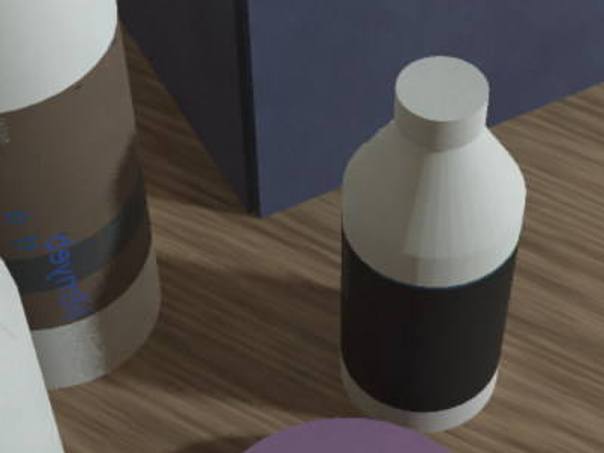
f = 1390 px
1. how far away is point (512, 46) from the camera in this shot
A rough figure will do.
About 24 inches.
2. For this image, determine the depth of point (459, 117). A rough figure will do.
About 17 inches.
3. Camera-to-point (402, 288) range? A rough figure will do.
About 19 inches.
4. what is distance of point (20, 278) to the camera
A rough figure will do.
About 20 inches.
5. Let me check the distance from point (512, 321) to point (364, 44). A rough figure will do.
About 5 inches.
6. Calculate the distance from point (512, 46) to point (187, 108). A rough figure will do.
About 6 inches.
